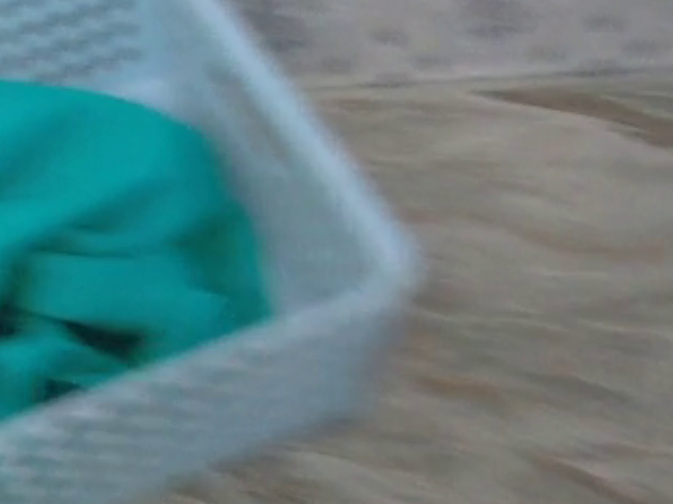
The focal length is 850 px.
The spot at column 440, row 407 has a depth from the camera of 335 millimetres.
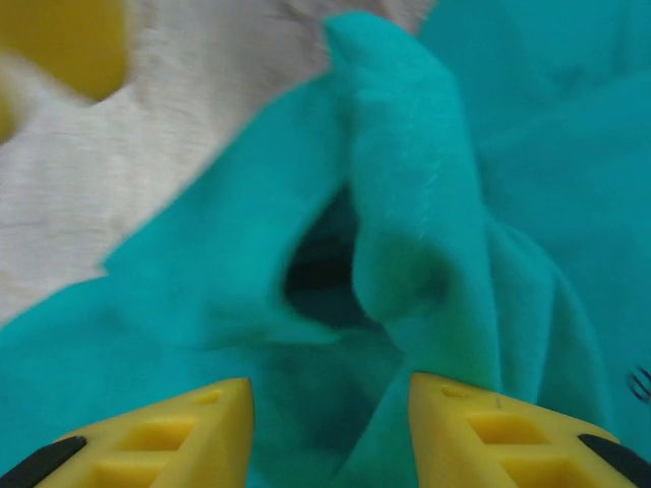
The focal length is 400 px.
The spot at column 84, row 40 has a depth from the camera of 92 millimetres.
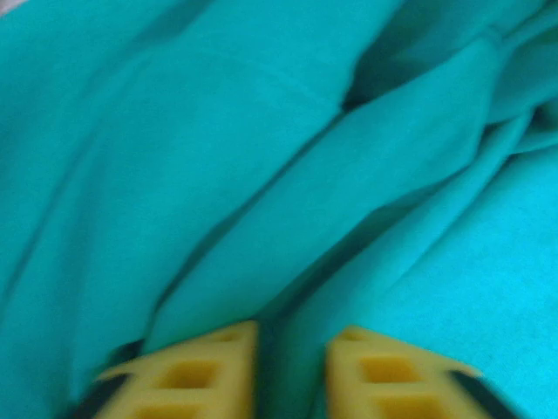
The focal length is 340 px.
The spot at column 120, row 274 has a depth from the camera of 65 millimetres.
